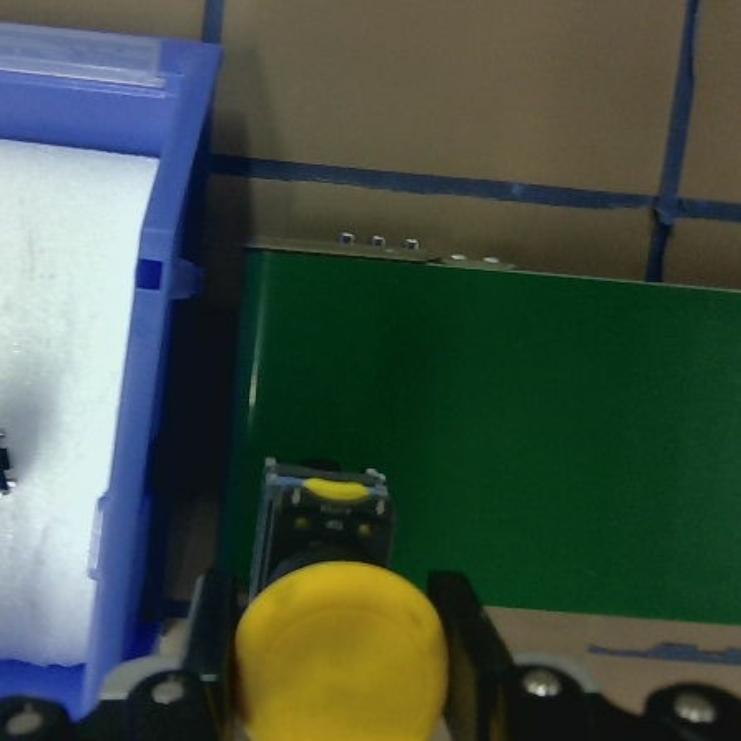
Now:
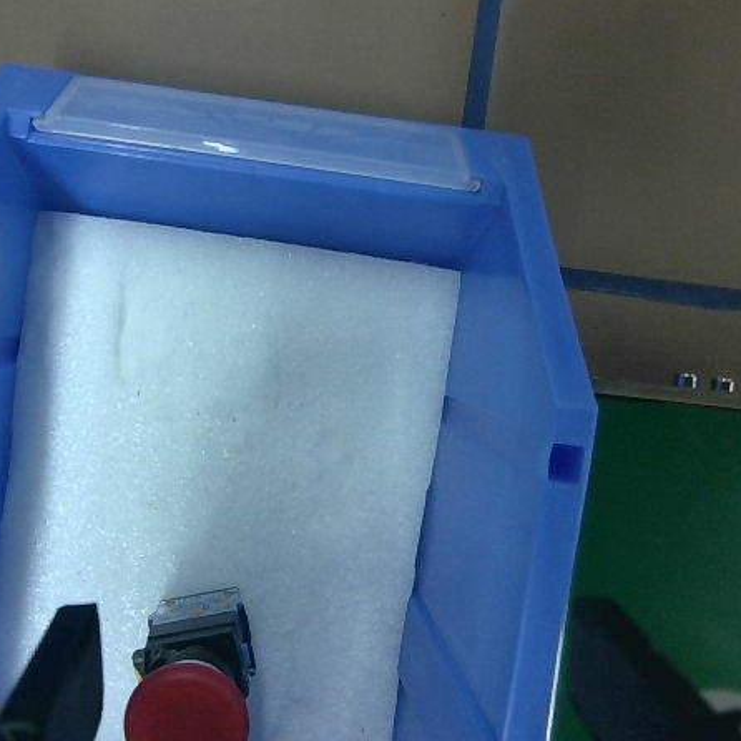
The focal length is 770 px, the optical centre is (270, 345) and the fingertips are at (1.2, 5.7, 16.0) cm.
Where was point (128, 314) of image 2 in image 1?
out of view
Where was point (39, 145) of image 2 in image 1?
out of view
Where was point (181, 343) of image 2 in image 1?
out of view
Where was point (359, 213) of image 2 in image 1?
[80, 111]
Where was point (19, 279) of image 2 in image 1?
out of view
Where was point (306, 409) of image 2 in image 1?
[56, 279]
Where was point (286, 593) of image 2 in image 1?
[45, 434]
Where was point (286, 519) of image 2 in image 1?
[42, 371]
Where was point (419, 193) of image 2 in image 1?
[122, 91]
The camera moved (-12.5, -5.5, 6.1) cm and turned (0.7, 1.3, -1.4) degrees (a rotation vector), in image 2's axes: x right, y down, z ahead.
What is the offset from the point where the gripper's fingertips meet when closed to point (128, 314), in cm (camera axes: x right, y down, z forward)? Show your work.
Same point in image 1: out of view, so can't triangulate
Estimated depth ≈ 30.8 cm
Right of the camera = (x - centre x) × depth / focal length = (128 - 270) × 30.8 / 770 = -5.7 cm
Down from the camera = (y - centre y) × depth / focal length = (314 - 345) × 30.8 / 770 = -1.2 cm
Offset = (right, down, depth) - fingertips = (-5.7, -1.2, 30.8) - (1.2, 5.7, 16.0) = (-6.9, -6.9, 14.8) cm
Between the fingers? no
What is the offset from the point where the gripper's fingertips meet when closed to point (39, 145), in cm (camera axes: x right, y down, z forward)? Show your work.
Same point in image 1: out of view, so can't triangulate
Estimated depth ≈ 27.0 cm
Right of the camera = (x - centre x) × depth / focal length = (39 - 270) × 27.0 / 770 = -8.1 cm
Down from the camera = (y - centre y) × depth / focal length = (145 - 345) × 27.0 / 770 = -7.0 cm
Offset = (right, down, depth) - fingertips = (-8.1, -7.0, 27.0) - (1.2, 5.7, 16.0) = (-9.3, -12.7, 11.0) cm
Between the fingers? no
